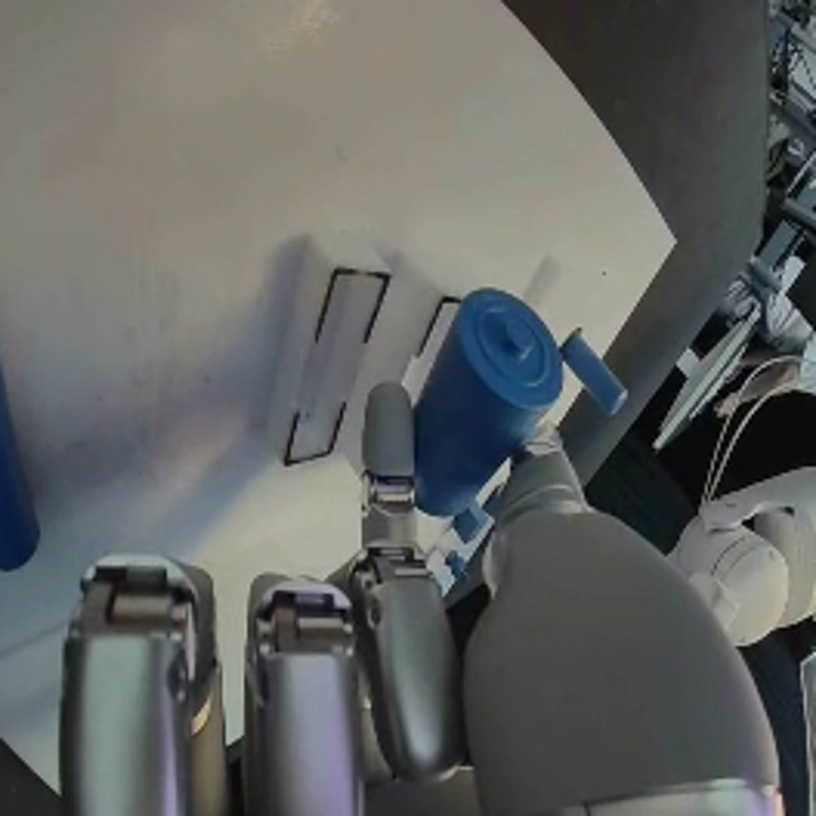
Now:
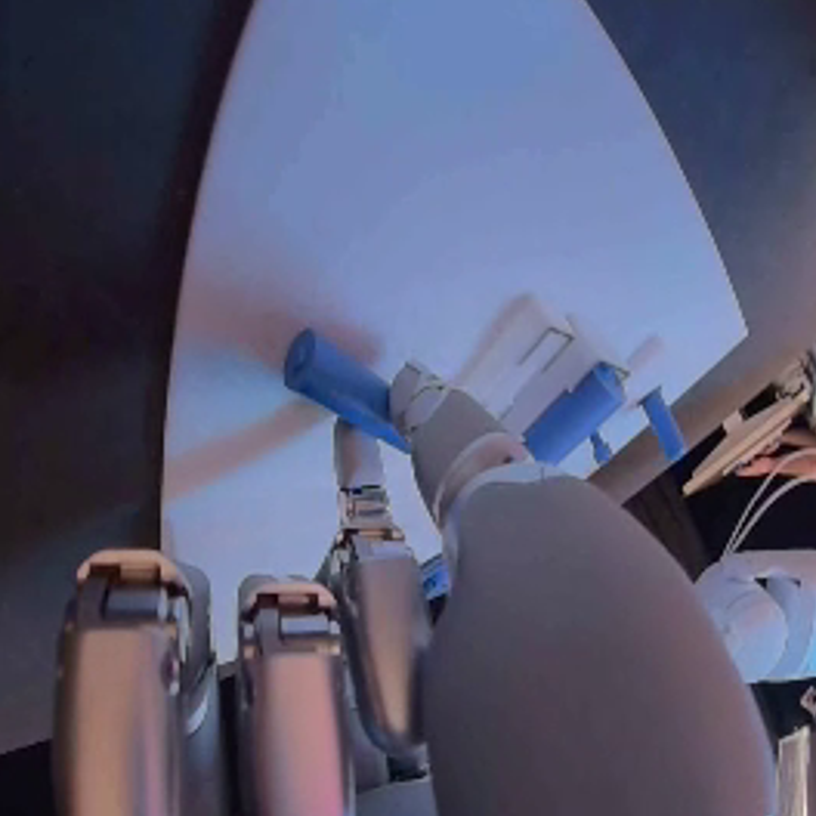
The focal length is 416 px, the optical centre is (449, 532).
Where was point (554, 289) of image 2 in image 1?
[351, 225]
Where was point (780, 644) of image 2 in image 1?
[783, 586]
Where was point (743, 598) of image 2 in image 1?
[731, 549]
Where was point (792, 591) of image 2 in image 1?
[786, 523]
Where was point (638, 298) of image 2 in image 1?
[502, 213]
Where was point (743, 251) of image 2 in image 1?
[640, 130]
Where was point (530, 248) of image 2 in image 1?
[275, 175]
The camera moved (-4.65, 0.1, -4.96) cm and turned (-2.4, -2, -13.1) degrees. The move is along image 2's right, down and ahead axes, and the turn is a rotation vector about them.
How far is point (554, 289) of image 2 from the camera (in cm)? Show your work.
Same point in image 1: (351, 225)
Lens distortion: too large to triangulate
Depth by eye ≈ 14.4 cm
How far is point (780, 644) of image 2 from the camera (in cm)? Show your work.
Same point in image 1: (783, 586)
Lens distortion: too large to triangulate
Depth by eye ≈ 33.9 cm
